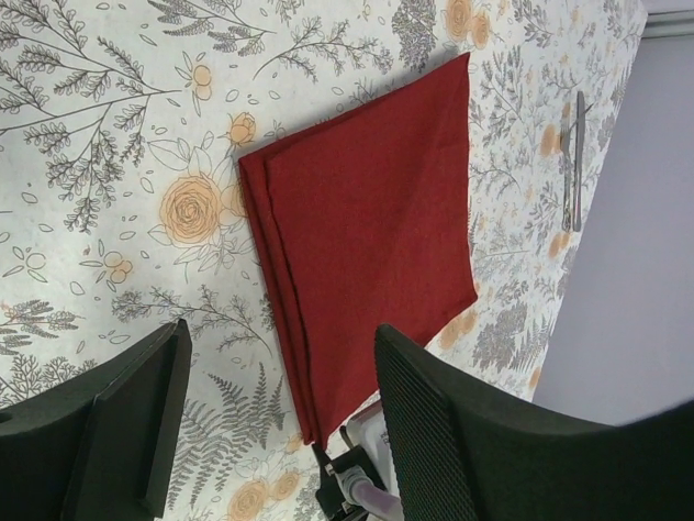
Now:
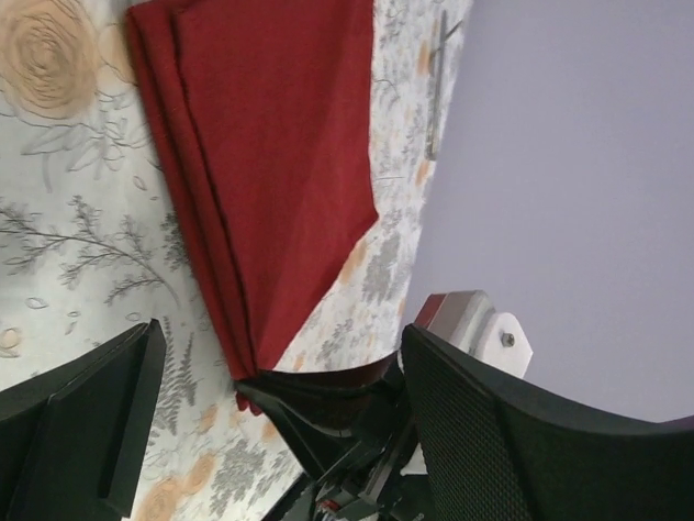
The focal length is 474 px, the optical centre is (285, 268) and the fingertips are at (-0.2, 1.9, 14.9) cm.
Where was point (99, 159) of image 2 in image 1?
[218, 263]
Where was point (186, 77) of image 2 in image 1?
[273, 196]
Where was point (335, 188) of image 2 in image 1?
[425, 269]
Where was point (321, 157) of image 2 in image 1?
[404, 245]
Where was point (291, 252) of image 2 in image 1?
[373, 320]
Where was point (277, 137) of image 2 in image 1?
[356, 230]
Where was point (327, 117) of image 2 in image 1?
[411, 212]
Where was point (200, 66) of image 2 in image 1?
[285, 187]
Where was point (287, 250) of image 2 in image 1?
[367, 319]
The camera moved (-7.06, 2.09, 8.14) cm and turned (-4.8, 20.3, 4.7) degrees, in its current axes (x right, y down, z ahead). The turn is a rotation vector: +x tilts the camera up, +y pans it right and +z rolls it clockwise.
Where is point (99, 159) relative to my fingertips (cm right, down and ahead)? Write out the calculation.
In image 1: (218, 263)
Lens distortion: small
Corrected for the turn = (218, 263) rotated by (4.8, -20.3, -4.7) degrees = (27, 233)
Disparity in y = 233 − 159 = 74 px
Pixels from centre = 233 − 268 = -35 px
Depth = (focal length × move down − pixels from centre × move ahead) ÷ disparity = (474 × 2.09 − (-35) × 8.14) ÷ 74 = (990.66 − (-284.9)) ÷ 74 = 1275.56 ÷ 74 = 17.2 cm
Right of the camera = (x − centre x) × depth ÷ focal length = (99 − 285) × 17.2 ÷ 474 = -6.7 cm
Down from the camera = (y − centre y) × depth ÷ focal length = (159 − 268) × 17.2 ÷ 474 = -4.0 cm
From the fingertips = (right, down, depth) − fingertips = (-6.7, -4.0, 17.2) − (-0.2, 1.9, 14.9) = (-6.5, -5.9, 2.3) cm
Would the fingertips close on that exact spot? no
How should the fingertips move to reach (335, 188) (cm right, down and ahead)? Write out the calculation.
In image 1: (425, 269)
Lens distortion: small
Corrected for the turn = (425, 269) rotated by (4.8, -20.3, -4.7) degrees = (251, 225)
Disparity in x = 251 − 335 = -84 px
Pixels from centre = 251 − 285 = -34 px
Depth = (focal length × move right − pixels from centre × move ahead) ÷ disparity = (474 × (-7.06) − (-34) × 8.14) ÷ (-84) = (-3346.44 − (-276.76)) ÷ (-84) = -3069.68 ÷ (-84) = 36.5 cm
Right of the camera = (x − centre x) × depth ÷ focal length = (335 − 285) × 36.5 ÷ 474 = 3.9 cm
Down from the camera = (y − centre y) × depth ÷ focal length = (188 − 268) × 36.5 ÷ 474 = -6.2 cm
From the fingertips = (right, down, depth) − fingertips = (3.9, -6.2, 36.5) − (-0.2, 1.9, 14.9) = (4.1, -8.1, 21.6) cm
Would the fingertips close on that exact spot? no
